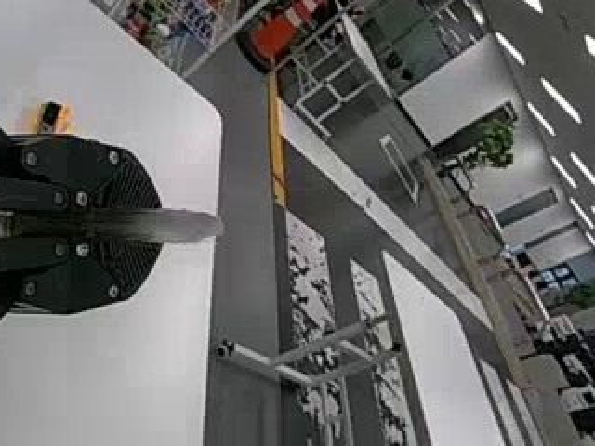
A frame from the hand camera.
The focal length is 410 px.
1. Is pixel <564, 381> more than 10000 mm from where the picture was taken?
no
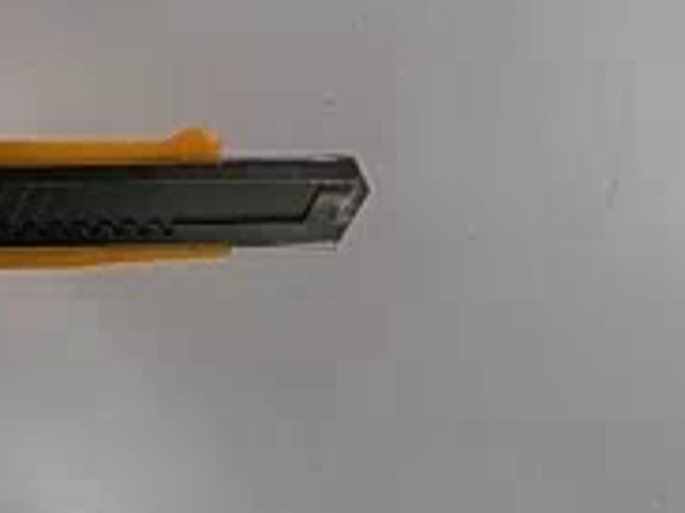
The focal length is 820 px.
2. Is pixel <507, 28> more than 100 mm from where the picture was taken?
yes
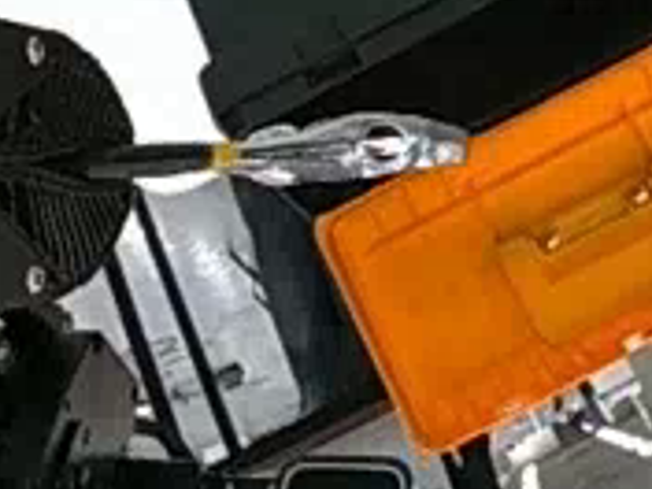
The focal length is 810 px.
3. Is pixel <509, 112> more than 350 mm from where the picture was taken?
yes
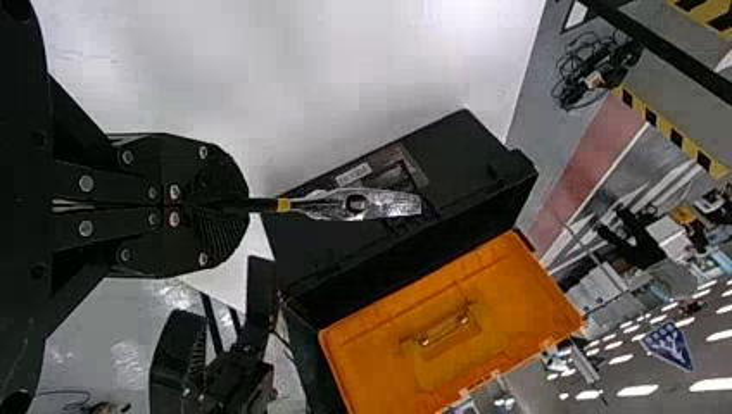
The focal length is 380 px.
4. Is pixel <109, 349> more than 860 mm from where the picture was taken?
yes
